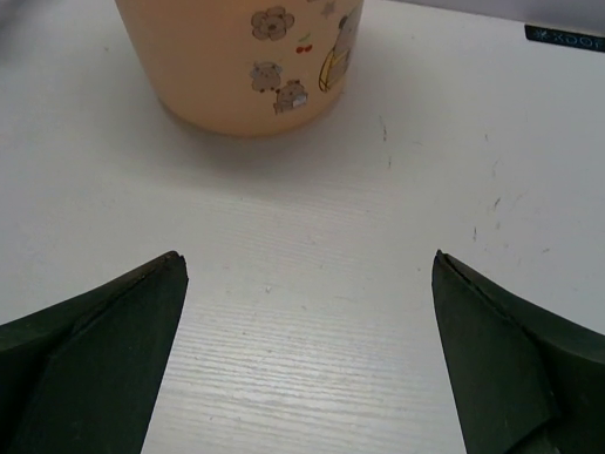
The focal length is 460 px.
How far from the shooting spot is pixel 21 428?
0.074 metres

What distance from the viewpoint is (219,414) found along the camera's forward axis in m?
0.321

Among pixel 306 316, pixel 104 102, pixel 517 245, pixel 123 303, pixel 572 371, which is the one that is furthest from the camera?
pixel 104 102

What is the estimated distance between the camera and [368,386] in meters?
0.331

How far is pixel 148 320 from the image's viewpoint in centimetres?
12.2

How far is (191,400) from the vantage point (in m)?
0.326

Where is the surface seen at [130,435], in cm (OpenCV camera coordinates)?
(-4.1, 5.0, 11.4)

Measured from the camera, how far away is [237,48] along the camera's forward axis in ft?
1.127

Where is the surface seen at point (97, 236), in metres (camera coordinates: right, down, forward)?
(-0.169, 0.008, 0.389)

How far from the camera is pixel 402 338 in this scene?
34.9 cm

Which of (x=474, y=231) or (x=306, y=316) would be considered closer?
(x=306, y=316)

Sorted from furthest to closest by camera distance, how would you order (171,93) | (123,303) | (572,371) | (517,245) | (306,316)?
(171,93)
(517,245)
(306,316)
(123,303)
(572,371)

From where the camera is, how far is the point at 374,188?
1.377ft

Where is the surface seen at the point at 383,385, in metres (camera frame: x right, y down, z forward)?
(0.059, 0.114, 0.331)

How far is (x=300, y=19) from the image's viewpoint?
1.090ft

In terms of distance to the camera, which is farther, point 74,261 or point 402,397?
point 74,261

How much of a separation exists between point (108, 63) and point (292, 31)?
25.6 centimetres

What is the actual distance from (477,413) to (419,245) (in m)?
0.292

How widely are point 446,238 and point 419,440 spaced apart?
0.164 meters

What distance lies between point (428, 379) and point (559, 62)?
41.4cm

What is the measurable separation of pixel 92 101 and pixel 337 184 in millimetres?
263

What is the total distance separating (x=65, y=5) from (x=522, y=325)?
0.627 m
